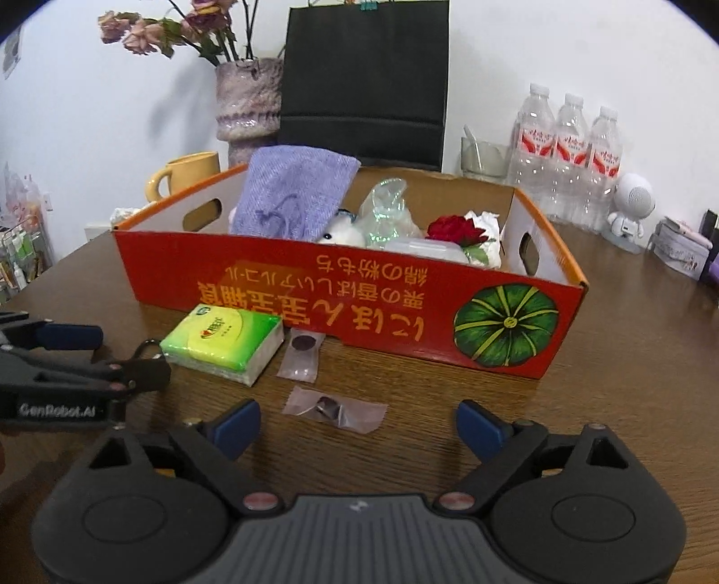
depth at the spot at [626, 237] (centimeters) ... 44
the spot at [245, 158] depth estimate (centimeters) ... 51
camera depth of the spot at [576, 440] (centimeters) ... 8
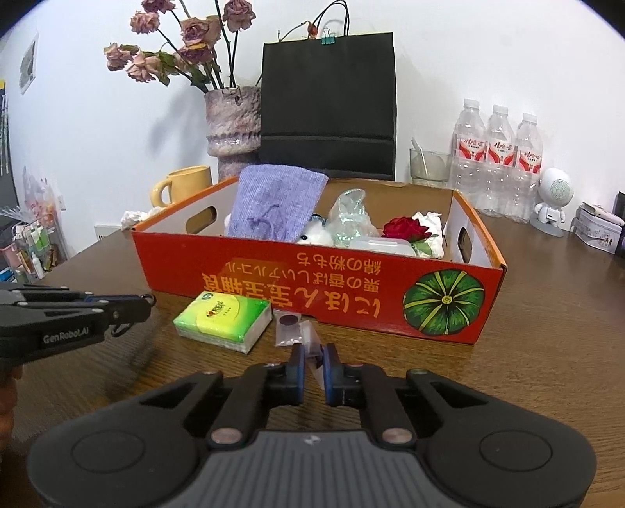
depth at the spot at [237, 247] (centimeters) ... 22
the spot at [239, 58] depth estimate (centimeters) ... 53
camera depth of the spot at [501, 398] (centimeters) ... 16
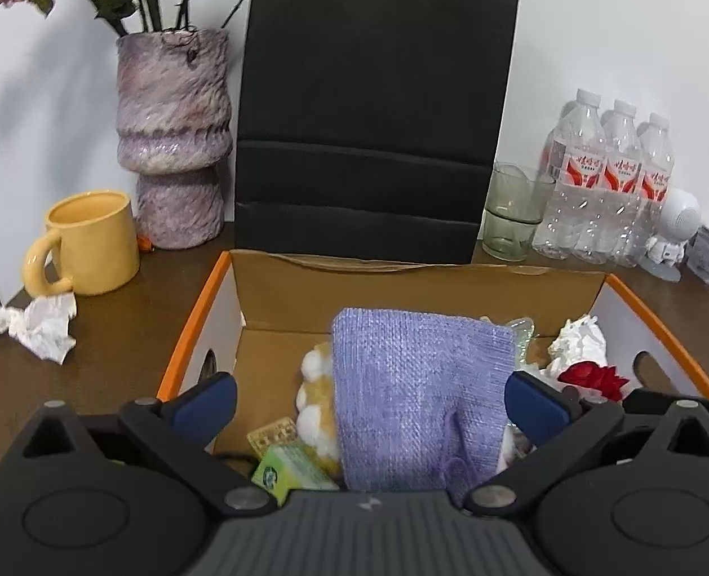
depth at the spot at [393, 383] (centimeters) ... 18
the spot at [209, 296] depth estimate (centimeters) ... 25
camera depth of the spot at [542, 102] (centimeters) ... 46
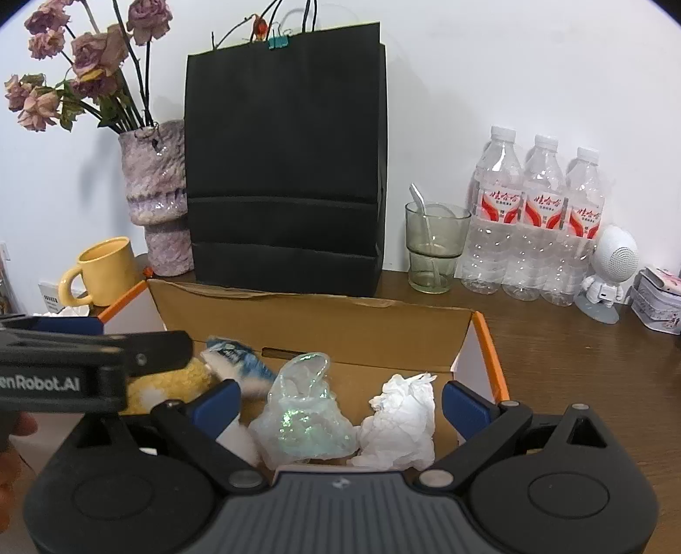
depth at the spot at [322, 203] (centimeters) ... 36
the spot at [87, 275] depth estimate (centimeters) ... 37
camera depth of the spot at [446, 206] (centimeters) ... 44
